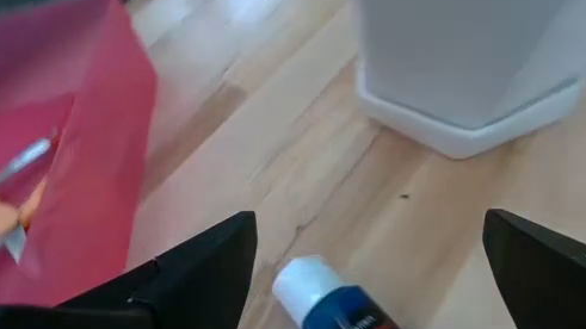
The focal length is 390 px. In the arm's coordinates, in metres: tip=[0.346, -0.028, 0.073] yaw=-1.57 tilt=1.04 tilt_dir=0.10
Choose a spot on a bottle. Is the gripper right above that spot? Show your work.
Bottle: pixel (349, 328)
Where the gripper would land: (395, 318)
Offset right in the picture ≈ -0.016 m
Offset up in the picture ≈ -0.013 m
Picture right, in the arm's axes = (cos(yaw), sin(yaw)) = (cos(-1.57), sin(-1.57)) = (0.001, -1.000)
Picture up, in the arm's axes = (-sin(yaw), cos(yaw)) = (1.000, 0.001)
Move = offset right × picture right + offset up × picture up = -0.016 × (0.001, -1.000) + (-0.013) × (1.000, 0.001) = (-0.013, 0.016) m
Goal = tip + move = (0.346, -0.028) + (-0.013, 0.016) = (0.333, -0.012) m
Length of the move = √((-0.013)² + 0.016²) = 0.021 m
Lined up (within 0.02 m)? 0.021 ≥ 0.02, so no
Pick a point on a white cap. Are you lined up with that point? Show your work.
White cap: pixel (303, 280)
Where the gripper would land: (395, 318)
Offset right in the picture ≈ -0.035 m
Offset up in the picture ≈ 0.008 m
Picture right, in the arm's axes = (cos(yaw), sin(yaw)) = (cos(-1.57), sin(-1.57)) = (0.001, -1.000)
Picture up, in the arm's axes = (-sin(yaw), cos(yaw)) = (1.000, 0.001)
Move = offset right × picture right + offset up × picture up = -0.035 × (0.001, -1.000) + 0.008 × (1.000, 0.001) = (0.008, 0.035) m
Goal = tip + move = (0.346, -0.028) + (0.008, 0.035) = (0.354, 0.007) m
Length of the move = √(0.008² + 0.035²) = 0.036 m
Lined up (within 0.02 m)? 0.036 ≥ 0.02, so no
